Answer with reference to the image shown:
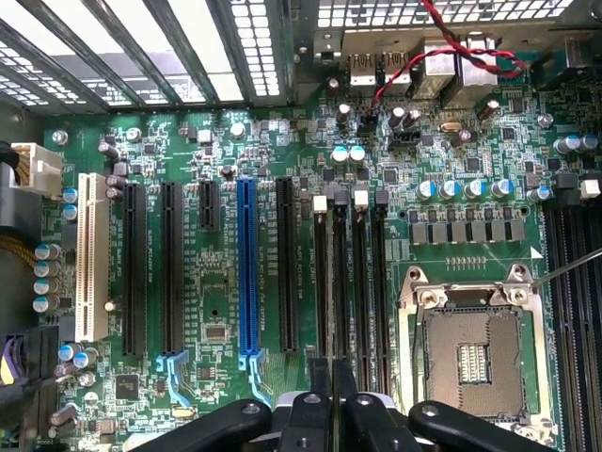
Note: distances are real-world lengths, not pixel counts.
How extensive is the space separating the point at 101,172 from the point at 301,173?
112 mm

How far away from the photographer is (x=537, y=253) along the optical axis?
198 mm

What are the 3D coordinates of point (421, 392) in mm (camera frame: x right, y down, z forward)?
(63, 84, 192)

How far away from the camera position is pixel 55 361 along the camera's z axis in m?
0.191

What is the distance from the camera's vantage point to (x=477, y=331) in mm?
194

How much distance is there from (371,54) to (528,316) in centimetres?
16.1

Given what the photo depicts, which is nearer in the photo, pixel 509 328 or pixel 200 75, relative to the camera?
pixel 200 75

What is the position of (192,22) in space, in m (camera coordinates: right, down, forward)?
(-0.040, -0.077, 0.136)

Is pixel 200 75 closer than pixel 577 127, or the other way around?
pixel 200 75

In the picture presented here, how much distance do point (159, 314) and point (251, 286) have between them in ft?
0.173

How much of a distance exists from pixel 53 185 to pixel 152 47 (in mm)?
99

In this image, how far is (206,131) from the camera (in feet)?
0.676

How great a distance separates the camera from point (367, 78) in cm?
19.2

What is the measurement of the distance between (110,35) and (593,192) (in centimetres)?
22.8

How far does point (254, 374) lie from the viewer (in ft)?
0.600

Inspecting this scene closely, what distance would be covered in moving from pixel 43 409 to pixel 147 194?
120 mm

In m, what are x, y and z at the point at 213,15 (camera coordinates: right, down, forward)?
(-0.031, -0.076, 0.130)

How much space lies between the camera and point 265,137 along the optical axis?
0.206 m

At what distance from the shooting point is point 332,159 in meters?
0.202

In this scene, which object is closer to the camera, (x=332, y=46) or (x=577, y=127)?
(x=332, y=46)

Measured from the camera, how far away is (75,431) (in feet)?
0.634
